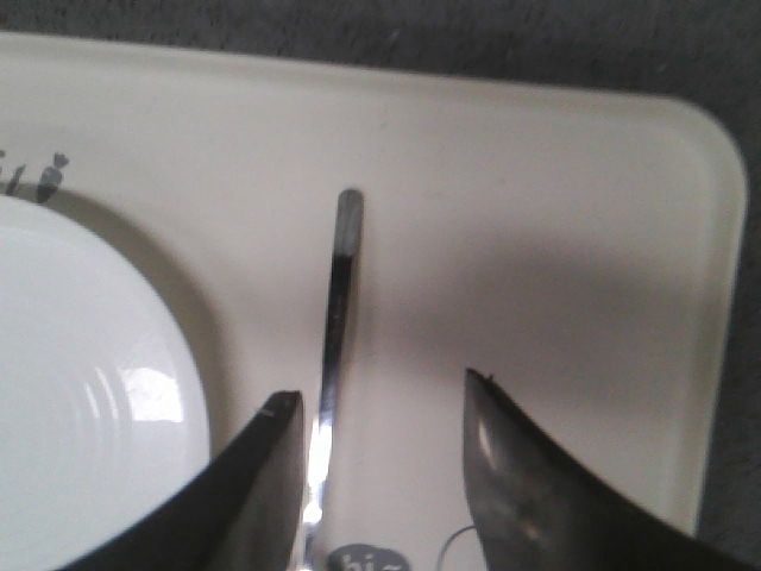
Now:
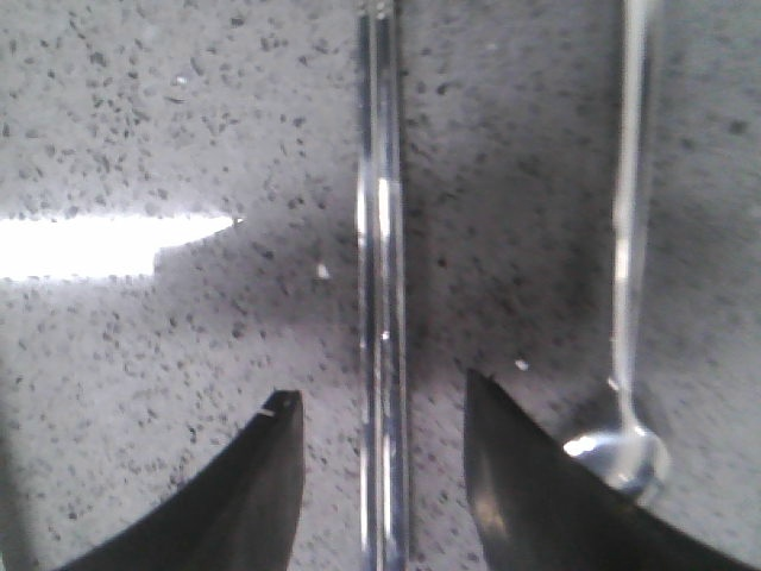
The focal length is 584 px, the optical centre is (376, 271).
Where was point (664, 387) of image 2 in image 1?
out of view
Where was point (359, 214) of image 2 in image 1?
out of view
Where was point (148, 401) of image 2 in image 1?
out of view
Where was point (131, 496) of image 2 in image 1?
out of view
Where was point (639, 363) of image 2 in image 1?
out of view
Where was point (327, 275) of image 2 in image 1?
out of view
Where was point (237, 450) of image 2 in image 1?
on the gripper
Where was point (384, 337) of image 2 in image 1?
out of view
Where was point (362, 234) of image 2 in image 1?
out of view
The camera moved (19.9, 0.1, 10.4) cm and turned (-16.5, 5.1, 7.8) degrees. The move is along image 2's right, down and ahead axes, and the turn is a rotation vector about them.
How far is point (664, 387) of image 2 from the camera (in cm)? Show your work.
Match in image 1: out of view, so can't triangulate
Estimated depth ≈ 16.4 cm
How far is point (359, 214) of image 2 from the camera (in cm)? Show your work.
Match in image 1: out of view, so can't triangulate
Estimated depth ≈ 14.3 cm
